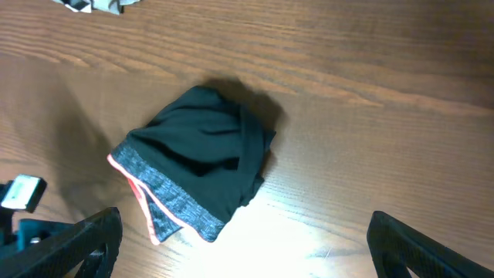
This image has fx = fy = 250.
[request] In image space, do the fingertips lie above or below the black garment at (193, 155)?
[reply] below
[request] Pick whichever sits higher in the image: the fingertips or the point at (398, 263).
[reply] the fingertips
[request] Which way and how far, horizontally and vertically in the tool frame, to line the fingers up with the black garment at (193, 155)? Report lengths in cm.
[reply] left 6.4 / down 7.6
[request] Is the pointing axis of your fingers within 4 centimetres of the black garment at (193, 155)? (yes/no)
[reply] no
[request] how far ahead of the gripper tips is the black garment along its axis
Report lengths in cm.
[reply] 19.9
